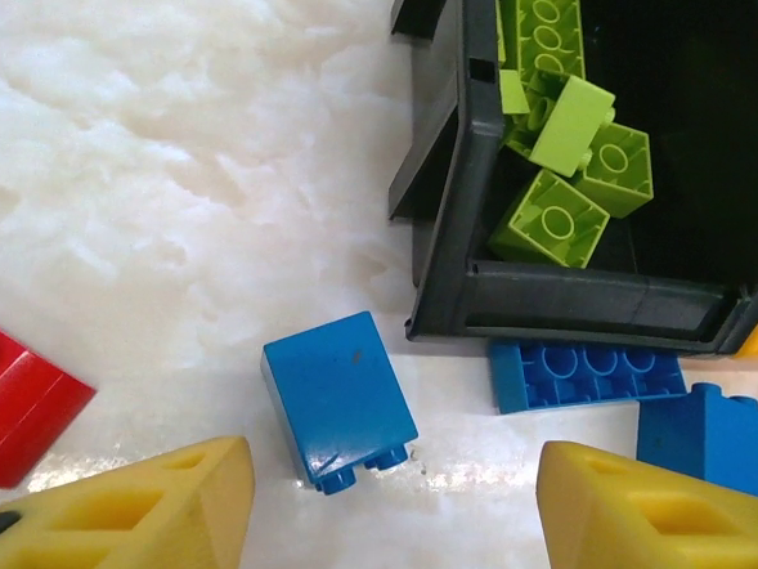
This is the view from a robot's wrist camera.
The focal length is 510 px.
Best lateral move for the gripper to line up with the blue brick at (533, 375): right.
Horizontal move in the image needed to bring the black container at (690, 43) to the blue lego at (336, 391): left.
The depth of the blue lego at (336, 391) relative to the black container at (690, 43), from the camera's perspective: closer.
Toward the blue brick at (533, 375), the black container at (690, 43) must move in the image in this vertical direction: down.
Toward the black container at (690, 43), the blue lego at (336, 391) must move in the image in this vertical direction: up.
